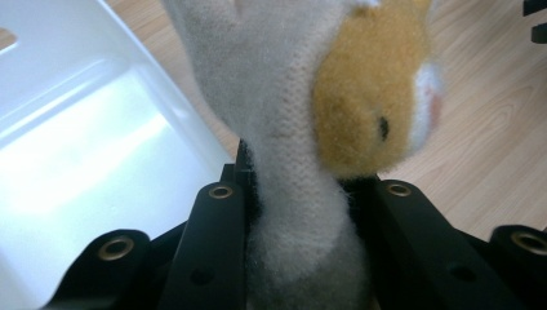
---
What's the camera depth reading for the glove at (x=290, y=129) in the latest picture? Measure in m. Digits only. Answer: 0.067
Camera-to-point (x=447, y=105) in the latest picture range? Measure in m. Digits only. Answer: 0.309
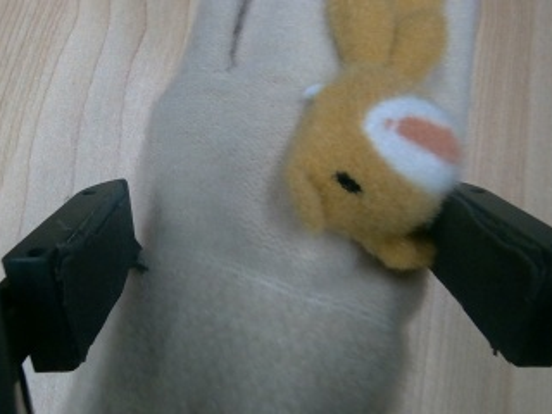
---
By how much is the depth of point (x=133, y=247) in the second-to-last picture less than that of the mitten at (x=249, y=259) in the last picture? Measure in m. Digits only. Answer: 0.024
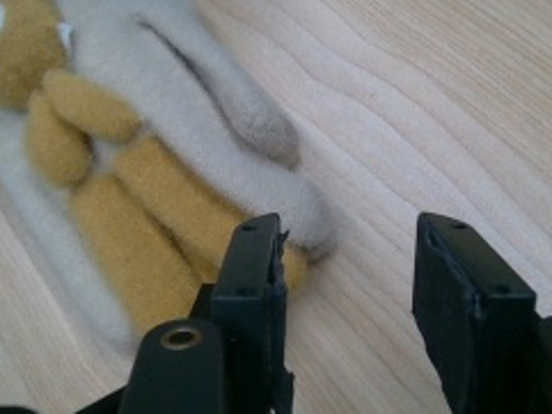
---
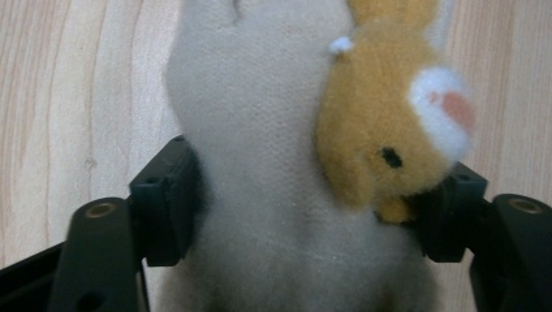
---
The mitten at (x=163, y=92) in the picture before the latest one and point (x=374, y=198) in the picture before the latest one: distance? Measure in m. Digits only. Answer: 0.078
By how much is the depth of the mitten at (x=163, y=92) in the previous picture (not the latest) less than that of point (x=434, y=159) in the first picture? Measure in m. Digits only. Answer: 0.139
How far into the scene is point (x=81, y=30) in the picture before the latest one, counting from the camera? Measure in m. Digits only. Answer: 0.158
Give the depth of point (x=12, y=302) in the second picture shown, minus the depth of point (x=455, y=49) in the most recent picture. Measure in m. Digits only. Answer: -0.043
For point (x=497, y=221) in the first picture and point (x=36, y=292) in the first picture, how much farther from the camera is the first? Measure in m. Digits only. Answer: 0.066
